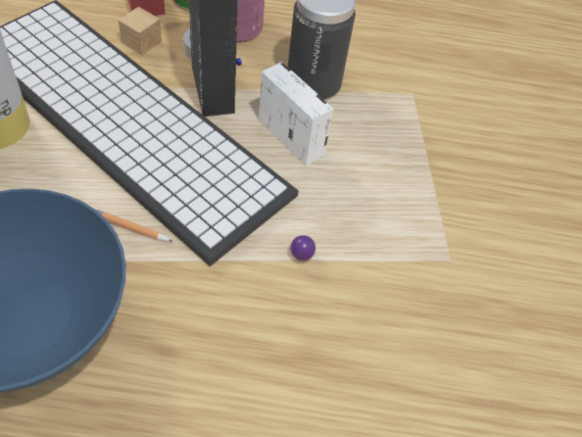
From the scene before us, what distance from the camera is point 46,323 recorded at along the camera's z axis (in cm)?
60.9

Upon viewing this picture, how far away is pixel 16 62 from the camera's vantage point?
30.93 inches

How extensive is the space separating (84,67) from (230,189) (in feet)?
0.829

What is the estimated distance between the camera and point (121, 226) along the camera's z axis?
68.3 cm

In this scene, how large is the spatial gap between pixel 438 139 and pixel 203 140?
11.04 inches

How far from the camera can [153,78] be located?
79.3cm

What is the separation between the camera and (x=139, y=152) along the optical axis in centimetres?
72.1

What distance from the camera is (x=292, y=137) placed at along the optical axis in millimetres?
743

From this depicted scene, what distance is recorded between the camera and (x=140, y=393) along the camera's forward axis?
0.584 meters

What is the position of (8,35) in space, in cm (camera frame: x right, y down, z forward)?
(-34.8, -22.5, 81.4)

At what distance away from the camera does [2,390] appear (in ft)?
1.663

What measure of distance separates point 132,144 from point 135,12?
0.206m

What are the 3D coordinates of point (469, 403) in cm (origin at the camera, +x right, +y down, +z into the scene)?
(16.3, 16.8, 60.4)

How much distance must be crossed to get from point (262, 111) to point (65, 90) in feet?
0.750
